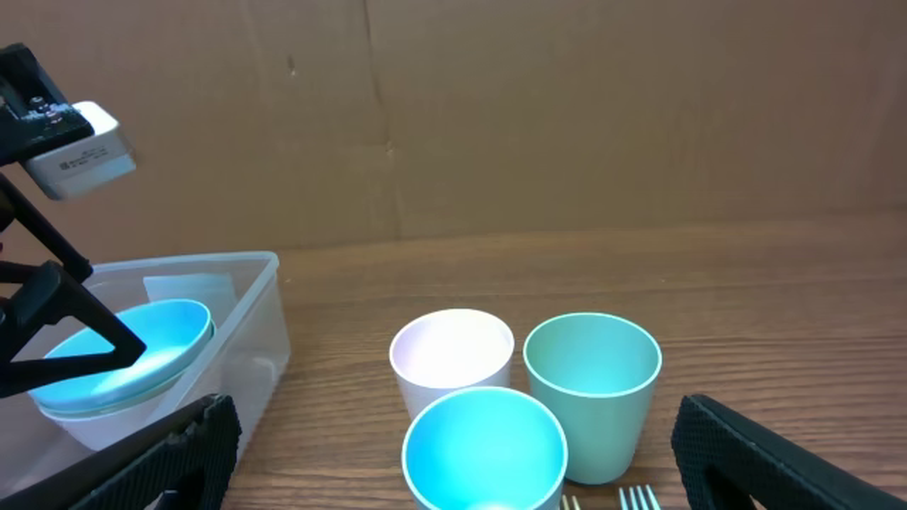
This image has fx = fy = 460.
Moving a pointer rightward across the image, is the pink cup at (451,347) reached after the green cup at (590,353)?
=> no
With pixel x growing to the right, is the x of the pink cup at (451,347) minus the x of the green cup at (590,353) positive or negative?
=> negative
